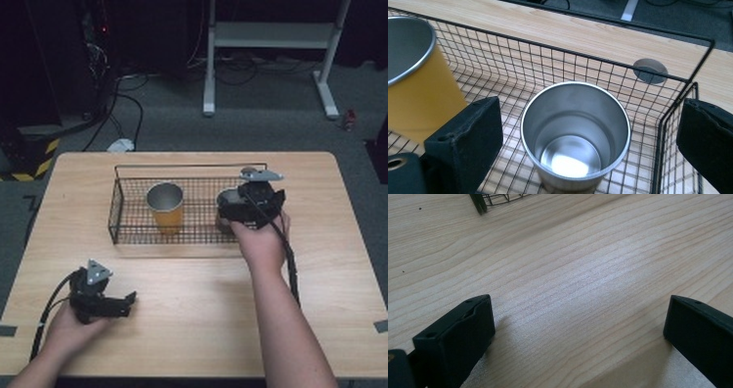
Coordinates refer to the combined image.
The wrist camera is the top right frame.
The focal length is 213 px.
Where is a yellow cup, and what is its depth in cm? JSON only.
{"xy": [406, 88], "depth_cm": 14.4}
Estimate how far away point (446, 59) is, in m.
0.311
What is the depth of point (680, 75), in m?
0.300
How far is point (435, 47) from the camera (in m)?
0.157
